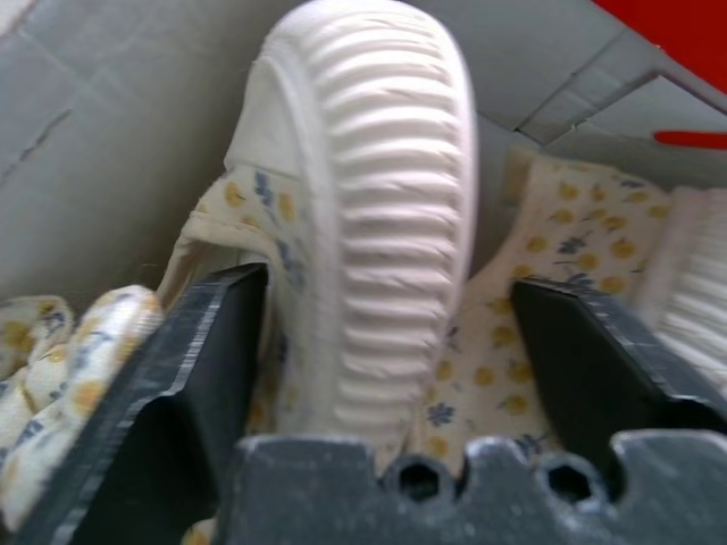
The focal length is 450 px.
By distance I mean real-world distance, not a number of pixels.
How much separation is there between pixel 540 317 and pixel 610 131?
64mm

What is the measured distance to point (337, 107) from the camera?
7.2 centimetres

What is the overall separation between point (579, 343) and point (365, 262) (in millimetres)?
39

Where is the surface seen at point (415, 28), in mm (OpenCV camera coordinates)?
(9, -41, 75)

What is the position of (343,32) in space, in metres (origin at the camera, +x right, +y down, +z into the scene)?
(-0.002, -0.039, 0.073)

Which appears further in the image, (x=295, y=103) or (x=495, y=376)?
(x=495, y=376)

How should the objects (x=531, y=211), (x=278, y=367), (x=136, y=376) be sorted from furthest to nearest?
(x=531, y=211) → (x=278, y=367) → (x=136, y=376)

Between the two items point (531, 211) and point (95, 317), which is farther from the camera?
point (531, 211)

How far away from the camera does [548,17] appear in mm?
97

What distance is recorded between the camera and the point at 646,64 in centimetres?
9.6

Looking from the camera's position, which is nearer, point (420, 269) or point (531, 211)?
point (420, 269)

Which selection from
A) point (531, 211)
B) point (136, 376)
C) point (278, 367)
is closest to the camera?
point (136, 376)

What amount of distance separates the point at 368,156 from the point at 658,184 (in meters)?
0.10

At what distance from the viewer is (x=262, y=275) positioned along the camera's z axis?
9.3 cm

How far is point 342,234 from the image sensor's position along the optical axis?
0.222ft

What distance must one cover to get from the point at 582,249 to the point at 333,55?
2.77 inches

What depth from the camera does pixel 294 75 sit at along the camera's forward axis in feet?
0.24

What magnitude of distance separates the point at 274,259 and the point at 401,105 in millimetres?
35

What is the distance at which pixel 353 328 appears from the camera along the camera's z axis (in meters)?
0.07

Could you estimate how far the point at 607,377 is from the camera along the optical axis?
0.07 meters

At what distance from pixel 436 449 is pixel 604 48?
0.313ft

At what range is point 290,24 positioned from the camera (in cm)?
7.6

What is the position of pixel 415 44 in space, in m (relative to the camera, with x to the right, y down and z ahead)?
(0.009, -0.037, 0.073)
